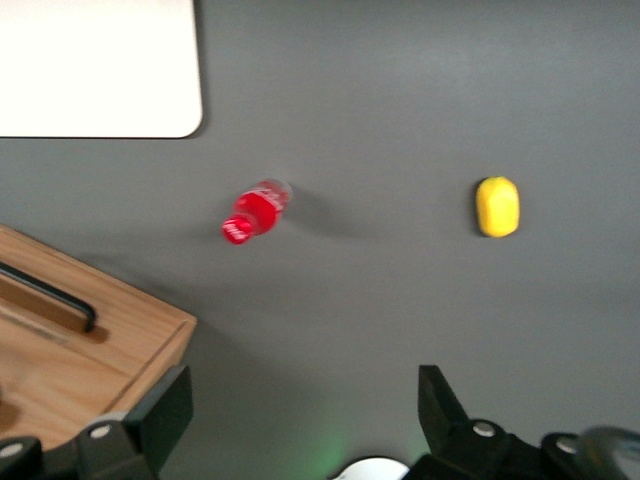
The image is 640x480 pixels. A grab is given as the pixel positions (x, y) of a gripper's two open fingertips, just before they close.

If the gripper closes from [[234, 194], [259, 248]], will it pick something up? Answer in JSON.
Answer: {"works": true}

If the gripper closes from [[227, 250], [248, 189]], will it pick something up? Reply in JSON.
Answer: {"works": true}

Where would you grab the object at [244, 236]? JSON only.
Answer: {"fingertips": [[229, 201], [266, 234]]}

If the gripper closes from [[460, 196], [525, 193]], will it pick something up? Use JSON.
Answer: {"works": true}

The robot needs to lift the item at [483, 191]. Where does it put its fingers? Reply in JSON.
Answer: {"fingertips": [[460, 212], [526, 199]]}

